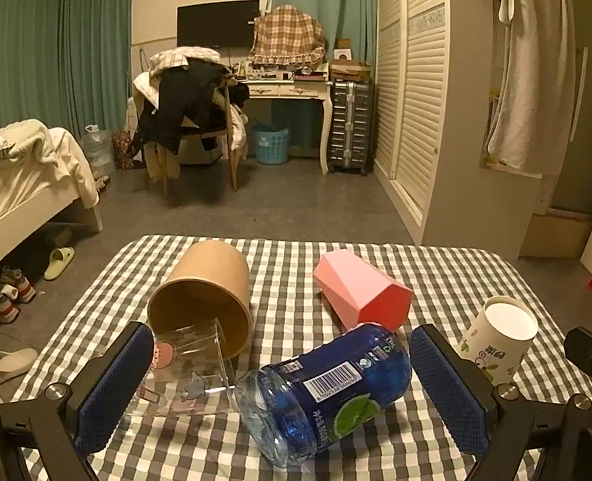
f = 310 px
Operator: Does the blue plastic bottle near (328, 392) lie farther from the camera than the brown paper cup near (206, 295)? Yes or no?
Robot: No
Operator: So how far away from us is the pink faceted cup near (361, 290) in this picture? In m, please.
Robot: Approx. 0.27 m
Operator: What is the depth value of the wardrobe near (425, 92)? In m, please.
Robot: Approx. 1.38 m
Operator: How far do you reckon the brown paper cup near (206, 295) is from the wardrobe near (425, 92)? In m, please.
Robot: Approx. 1.57 m
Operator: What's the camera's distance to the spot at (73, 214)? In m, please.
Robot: Approx. 1.40 m
